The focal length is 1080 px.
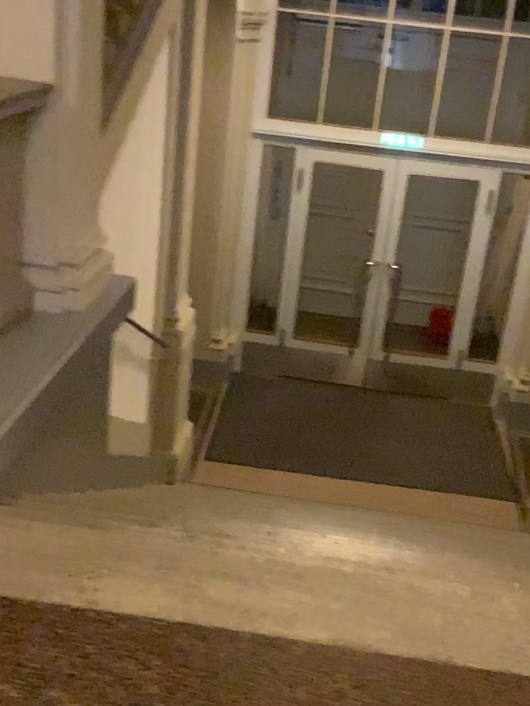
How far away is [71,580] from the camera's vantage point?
2.51 metres

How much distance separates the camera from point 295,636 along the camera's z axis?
2.39 metres

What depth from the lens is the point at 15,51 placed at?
4119 millimetres

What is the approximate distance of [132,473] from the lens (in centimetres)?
462

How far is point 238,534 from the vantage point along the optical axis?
3.05 metres

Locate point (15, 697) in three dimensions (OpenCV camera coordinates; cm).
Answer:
(-49, 68, 211)

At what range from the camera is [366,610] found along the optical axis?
2532 millimetres

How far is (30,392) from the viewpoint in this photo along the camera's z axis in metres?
3.57

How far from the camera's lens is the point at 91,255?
474 centimetres

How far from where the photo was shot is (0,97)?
374 cm
